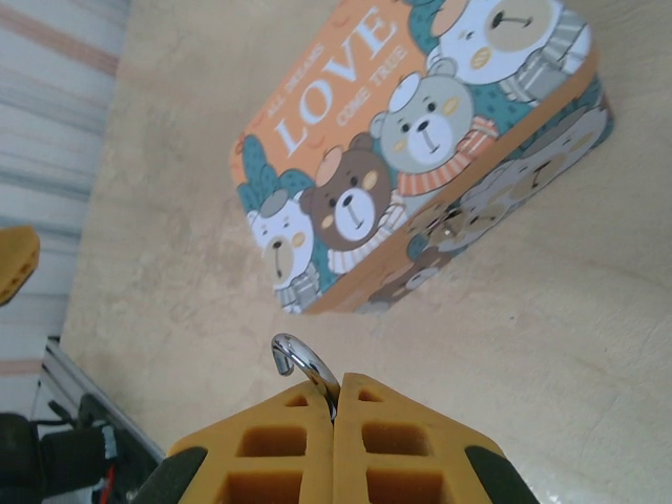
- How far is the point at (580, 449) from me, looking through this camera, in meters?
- It's about 0.182 meters away.
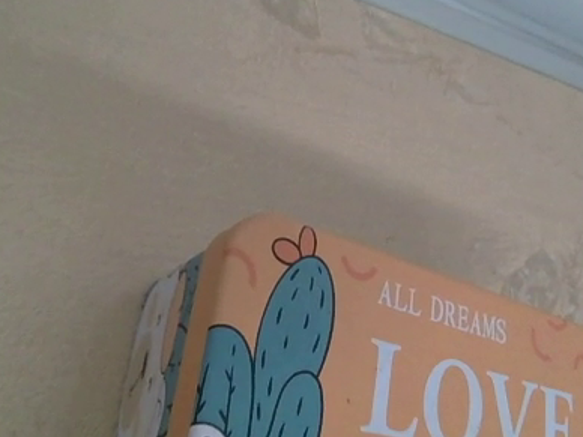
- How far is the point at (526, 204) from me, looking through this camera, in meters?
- It's about 0.321 meters away.
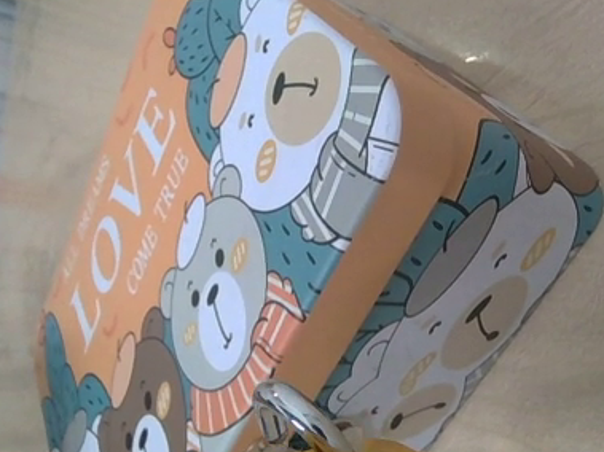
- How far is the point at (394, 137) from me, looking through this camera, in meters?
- It's about 0.103 meters away.
